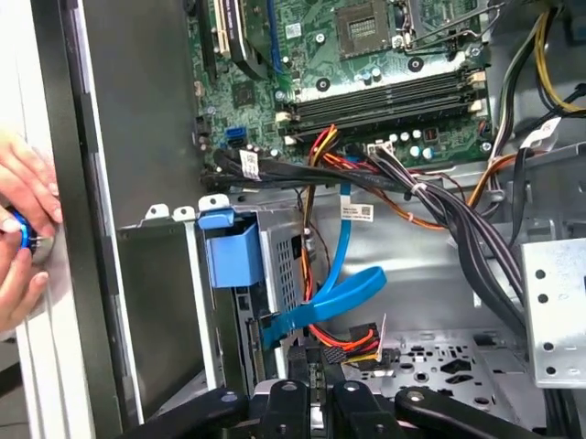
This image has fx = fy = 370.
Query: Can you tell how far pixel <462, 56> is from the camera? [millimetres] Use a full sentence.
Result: Seen from the camera, pixel <462, 56> lies at a depth of 276 mm.
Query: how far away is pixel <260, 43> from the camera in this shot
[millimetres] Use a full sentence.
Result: In camera coordinates, pixel <260, 43> has a depth of 278 mm.
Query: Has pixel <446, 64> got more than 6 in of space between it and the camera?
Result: Yes
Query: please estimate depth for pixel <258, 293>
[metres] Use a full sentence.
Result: The camera sees pixel <258, 293> at a depth of 0.193 m.
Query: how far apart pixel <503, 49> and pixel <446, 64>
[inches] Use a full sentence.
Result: The Euclidean distance from pixel <503, 49> to pixel <446, 64> measures 1.7 in.
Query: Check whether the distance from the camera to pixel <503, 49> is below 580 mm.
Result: Yes
